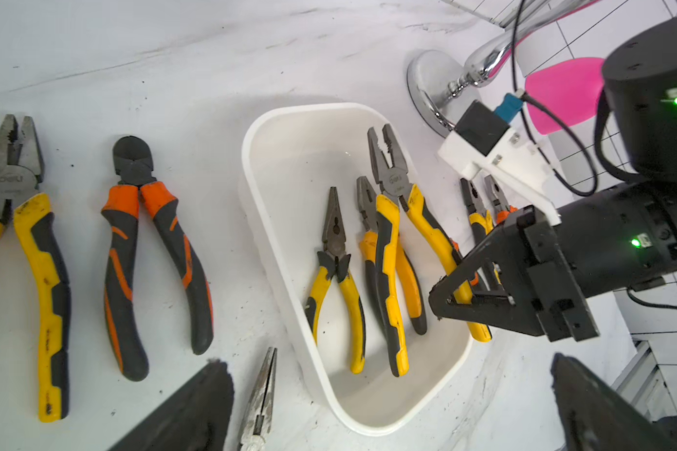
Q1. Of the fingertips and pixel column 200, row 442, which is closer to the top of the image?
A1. the fingertips

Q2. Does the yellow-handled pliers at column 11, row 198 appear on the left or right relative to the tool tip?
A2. left

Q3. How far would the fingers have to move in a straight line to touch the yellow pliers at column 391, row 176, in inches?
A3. 7.1

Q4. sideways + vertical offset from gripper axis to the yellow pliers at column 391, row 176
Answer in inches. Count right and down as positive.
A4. 0.3, 1.0

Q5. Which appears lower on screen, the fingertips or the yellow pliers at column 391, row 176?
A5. the fingertips

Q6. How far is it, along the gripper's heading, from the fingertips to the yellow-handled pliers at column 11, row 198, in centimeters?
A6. 10.9

